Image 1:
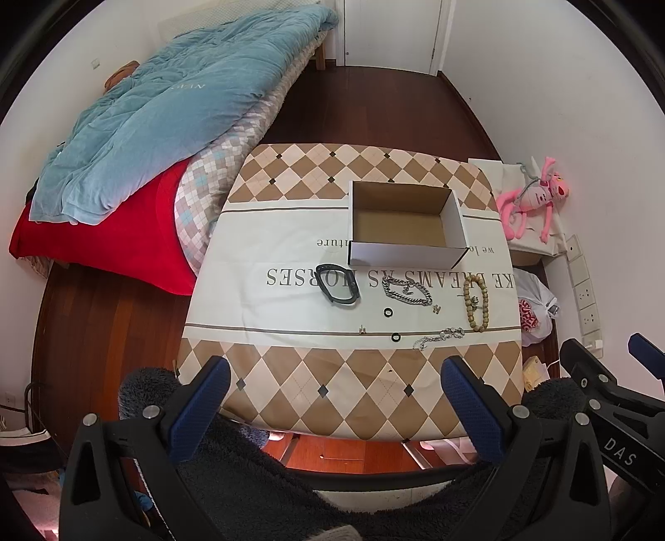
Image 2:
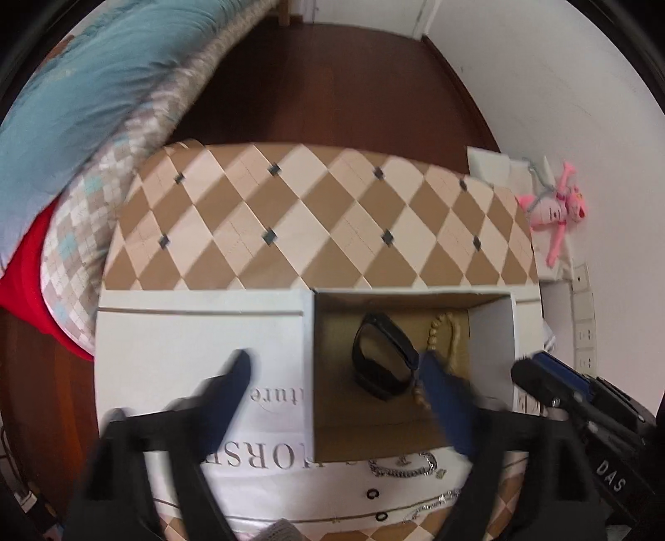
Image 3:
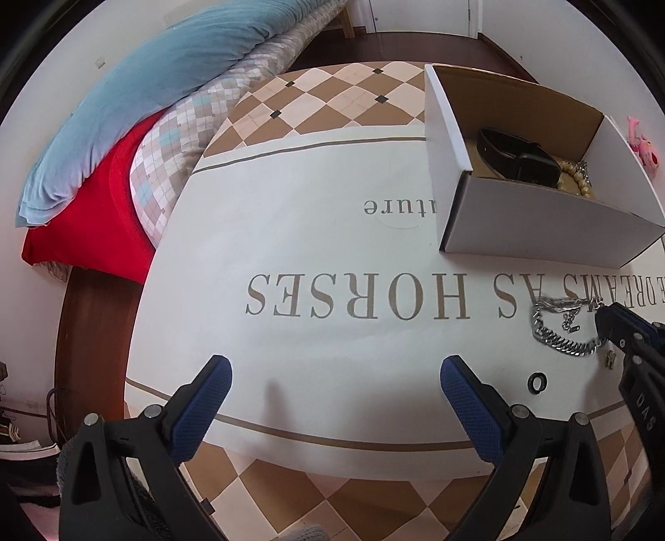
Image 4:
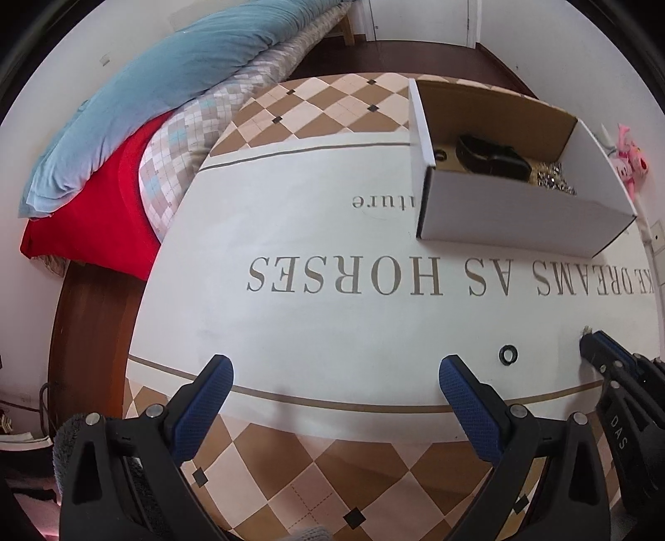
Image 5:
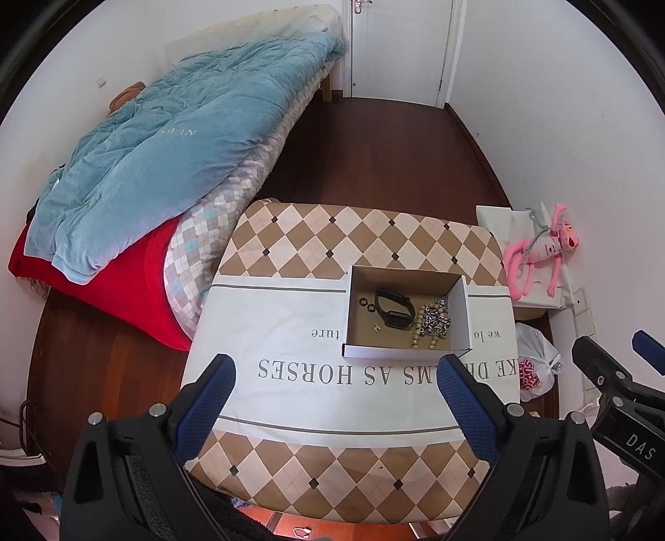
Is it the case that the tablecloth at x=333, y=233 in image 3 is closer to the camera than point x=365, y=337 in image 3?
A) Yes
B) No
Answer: B
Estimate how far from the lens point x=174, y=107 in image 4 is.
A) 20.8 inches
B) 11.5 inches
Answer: B
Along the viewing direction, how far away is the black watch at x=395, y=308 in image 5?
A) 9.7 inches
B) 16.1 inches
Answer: B
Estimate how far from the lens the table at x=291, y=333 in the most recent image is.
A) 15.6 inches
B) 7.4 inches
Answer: A
